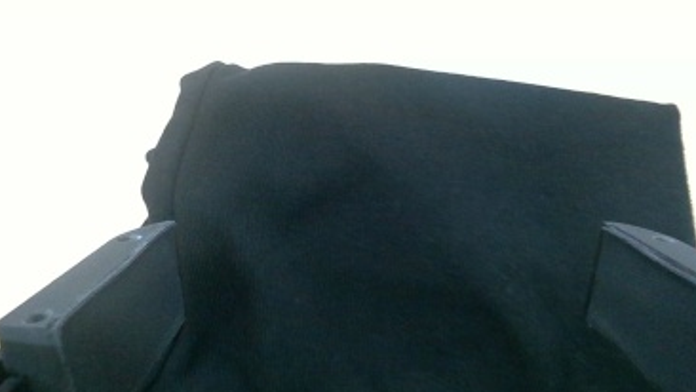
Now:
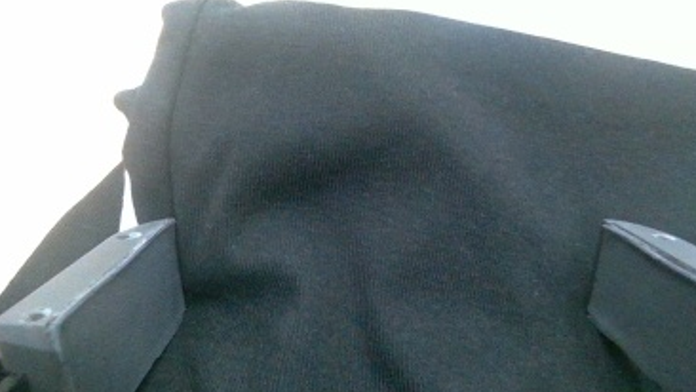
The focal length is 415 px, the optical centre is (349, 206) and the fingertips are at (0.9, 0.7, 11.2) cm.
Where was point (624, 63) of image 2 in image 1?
[567, 97]
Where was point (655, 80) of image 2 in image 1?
[594, 110]
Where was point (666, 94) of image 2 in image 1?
[605, 121]
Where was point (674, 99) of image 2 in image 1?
[612, 125]
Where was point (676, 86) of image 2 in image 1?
[613, 114]
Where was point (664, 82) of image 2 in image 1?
[603, 111]
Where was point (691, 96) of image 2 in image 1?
[627, 121]
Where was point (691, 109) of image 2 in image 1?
[628, 133]
